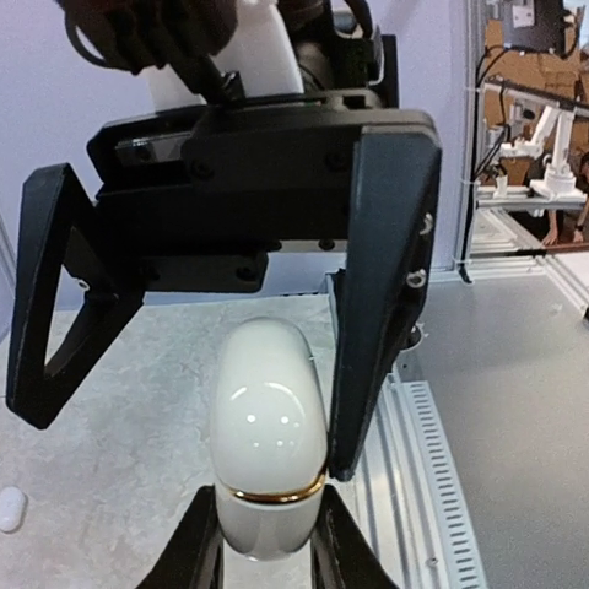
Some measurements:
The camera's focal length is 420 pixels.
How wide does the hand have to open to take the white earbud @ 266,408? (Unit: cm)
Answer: 2.0 cm
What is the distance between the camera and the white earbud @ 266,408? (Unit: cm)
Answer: 6.8 cm
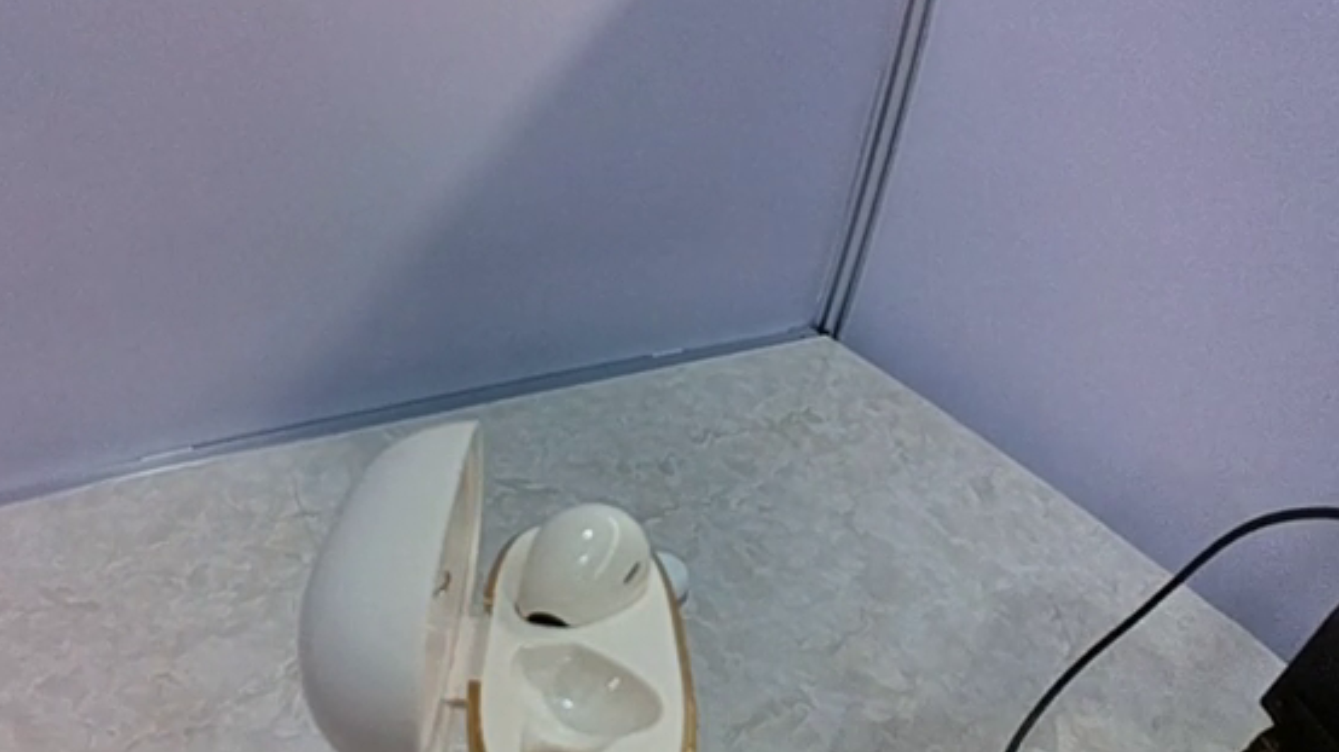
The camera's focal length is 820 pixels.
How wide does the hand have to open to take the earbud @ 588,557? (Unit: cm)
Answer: 1.3 cm
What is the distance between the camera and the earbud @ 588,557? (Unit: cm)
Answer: 9.1 cm
